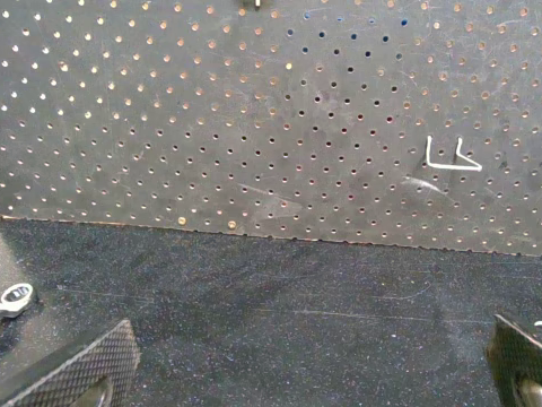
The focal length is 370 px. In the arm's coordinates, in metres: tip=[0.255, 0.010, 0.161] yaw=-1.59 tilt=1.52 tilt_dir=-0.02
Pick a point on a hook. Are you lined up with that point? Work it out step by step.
Hook: at (474, 167)
Spot straight below the gripper: below the image
Error right in the image ≈ 0.142 m
Error up in the image ≈ 0.243 m
Image right, in the arm's axes = (cos(yaw), sin(yaw)) = (cos(-1.59), sin(-1.59)) = (-0.019, -1.000)
Image up, in the arm's axes = (-sin(yaw), cos(yaw)) = (1.000, -0.019)
Move = error right · image right + error up · image up = 0.142 · (-0.019, -1.000) + 0.243 · (1.000, -0.019) = (0.240, -0.147) m
New position = tip + move = (0.255, 0.010) + (0.240, -0.147) = (0.495, -0.137) m
Distance to move = √(0.240² + (-0.147)²) = 0.281 m
Lined up (within 0.02 m)? 0.281 ≥ 0.02, so no
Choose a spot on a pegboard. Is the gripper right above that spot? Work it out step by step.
Pegboard: at (224, 117)
Spot straight below the gripper: below the image
Error right in the image ≈ -0.086 m
Error up in the image ≈ 0.252 m
Image right, in the arm's axes = (cos(yaw), sin(yaw)) = (cos(-1.59), sin(-1.59)) = (-0.019, -1.000)
Image up, in the arm's axes = (-sin(yaw), cos(yaw)) = (1.000, -0.019)
Move = error right · image right + error up · image up = -0.086 · (-0.019, -1.000) + 0.252 · (1.000, -0.019) = (0.254, 0.081) m
New position = tip + move = (0.255, 0.010) + (0.254, 0.081) = (0.509, 0.091) m
Distance to move = √(0.254² + 0.081²) = 0.267 m
Lined up (within 0.02 m)? 0.267 ≥ 0.02, so no
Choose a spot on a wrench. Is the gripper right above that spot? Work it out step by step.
Wrench: at (18, 294)
Spot straight below the gripper: below the image
Error right in the image ≈ -0.228 m
Error up in the image ≈ 0.138 m
Image right, in the arm's axes = (cos(yaw), sin(yaw)) = (cos(-1.59), sin(-1.59)) = (-0.019, -1.000)
Image up, in the arm's axes = (-sin(yaw), cos(yaw)) = (1.000, -0.019)
Move = error right · image right + error up · image up = -0.228 · (-0.019, -1.000) + 0.138 · (1.000, -0.019) = (0.142, 0.225) m
New position = tip + move = (0.255, 0.010) + (0.142, 0.225) = (0.397, 0.235) m
Distance to move = √(0.142² + 0.225²) = 0.266 m
Lined up (within 0.02 m)? 0.266 ≥ 0.02, so no
